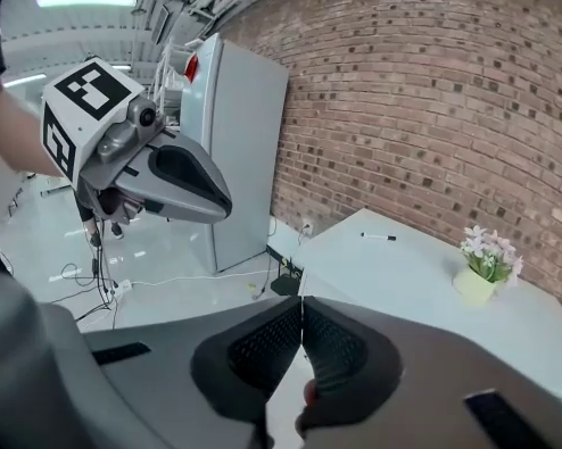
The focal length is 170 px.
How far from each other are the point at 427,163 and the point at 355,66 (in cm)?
68.5

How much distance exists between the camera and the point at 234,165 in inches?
41.58

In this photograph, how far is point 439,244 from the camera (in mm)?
585

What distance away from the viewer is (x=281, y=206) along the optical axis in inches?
55.96

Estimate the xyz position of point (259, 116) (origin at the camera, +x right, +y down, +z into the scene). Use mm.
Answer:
(-151, -689, 1000)

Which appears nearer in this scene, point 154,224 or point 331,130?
point 331,130

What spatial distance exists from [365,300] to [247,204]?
3.490 feet

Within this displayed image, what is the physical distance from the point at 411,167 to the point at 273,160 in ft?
3.017

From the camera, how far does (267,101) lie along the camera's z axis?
38.60 inches

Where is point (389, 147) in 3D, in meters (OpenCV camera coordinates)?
(0.545, -0.393, 0.722)

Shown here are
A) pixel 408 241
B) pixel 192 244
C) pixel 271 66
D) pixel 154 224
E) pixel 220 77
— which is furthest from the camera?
pixel 154 224

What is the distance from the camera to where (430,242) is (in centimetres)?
59.8

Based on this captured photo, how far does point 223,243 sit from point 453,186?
1.426 m

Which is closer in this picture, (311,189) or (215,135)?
(215,135)

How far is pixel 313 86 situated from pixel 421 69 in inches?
26.21

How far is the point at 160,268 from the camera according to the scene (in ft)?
4.227

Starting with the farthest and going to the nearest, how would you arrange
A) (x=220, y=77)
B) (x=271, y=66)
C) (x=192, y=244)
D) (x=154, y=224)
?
(x=154, y=224) > (x=192, y=244) > (x=271, y=66) > (x=220, y=77)

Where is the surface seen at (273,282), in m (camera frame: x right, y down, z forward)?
(-0.061, 0.440, 1.293)

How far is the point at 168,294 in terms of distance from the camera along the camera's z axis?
1098 millimetres

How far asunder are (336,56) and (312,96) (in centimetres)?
30.2

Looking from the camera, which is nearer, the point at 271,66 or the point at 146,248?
the point at 271,66

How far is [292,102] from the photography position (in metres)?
1.081

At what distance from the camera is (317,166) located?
1.072 meters
